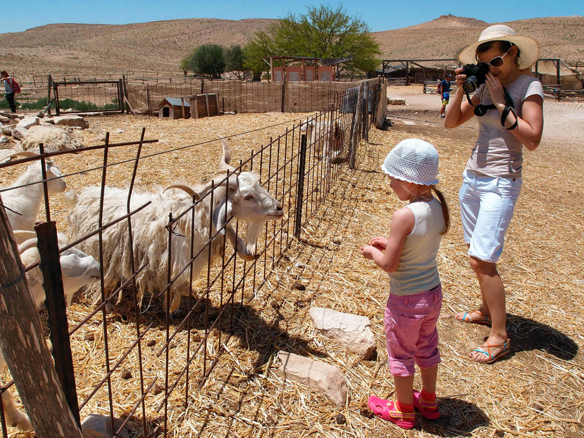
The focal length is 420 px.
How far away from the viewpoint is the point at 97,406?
259 centimetres

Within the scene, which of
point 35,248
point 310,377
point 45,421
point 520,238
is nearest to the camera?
point 45,421

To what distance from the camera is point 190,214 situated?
3369 mm

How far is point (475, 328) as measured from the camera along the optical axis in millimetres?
3660

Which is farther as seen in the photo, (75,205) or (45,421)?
(75,205)

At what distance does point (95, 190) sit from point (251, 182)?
5.25 ft

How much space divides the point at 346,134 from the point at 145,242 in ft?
20.2

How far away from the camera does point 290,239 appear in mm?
5180

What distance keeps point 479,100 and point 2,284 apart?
312cm

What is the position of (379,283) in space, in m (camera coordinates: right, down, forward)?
(0.90, 0.66, 4.33)

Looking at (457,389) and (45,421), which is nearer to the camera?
(45,421)

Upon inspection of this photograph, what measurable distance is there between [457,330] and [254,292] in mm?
1822

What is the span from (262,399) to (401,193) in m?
1.60

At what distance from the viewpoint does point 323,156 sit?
8.15 m

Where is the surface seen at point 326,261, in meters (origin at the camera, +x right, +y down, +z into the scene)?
(0.40, 0.48, 4.78)

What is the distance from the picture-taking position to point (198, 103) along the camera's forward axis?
15294 mm

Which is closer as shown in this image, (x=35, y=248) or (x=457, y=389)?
(x=35, y=248)

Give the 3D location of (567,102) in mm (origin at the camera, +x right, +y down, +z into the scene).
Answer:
(15046, -6380, 23069)

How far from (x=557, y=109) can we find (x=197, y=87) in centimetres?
1716

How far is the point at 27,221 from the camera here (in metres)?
4.23

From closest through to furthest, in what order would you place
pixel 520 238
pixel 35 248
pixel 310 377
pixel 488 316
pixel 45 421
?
pixel 45 421, pixel 35 248, pixel 310 377, pixel 488 316, pixel 520 238

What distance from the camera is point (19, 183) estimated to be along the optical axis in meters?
4.50

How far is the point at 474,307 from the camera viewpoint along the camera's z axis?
3.99 metres
